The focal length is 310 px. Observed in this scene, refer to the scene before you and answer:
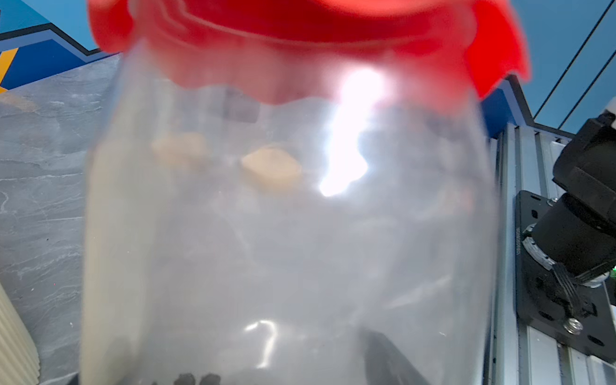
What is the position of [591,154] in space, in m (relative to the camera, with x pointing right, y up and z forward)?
(0.235, 0.032, 0.317)

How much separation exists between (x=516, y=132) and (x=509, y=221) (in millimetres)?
251

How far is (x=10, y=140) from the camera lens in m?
0.35

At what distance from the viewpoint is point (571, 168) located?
329 millimetres

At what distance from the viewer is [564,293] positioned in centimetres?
35.4

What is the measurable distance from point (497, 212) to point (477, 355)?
0.19m

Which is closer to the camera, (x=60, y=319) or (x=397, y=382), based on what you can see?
(x=397, y=382)

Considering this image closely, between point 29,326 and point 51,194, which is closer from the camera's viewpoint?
point 29,326

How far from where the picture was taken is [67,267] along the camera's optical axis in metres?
0.26

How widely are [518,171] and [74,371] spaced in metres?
0.59

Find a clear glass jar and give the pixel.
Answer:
(285,216)

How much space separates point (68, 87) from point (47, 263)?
0.36 meters

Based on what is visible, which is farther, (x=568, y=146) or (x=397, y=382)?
(x=568, y=146)

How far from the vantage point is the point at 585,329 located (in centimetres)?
33.6

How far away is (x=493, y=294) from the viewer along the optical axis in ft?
1.19

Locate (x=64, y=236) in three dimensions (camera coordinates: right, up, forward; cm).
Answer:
(-24.4, -4.2, 27.7)

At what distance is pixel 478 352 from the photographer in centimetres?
31.4

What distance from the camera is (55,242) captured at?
270 millimetres
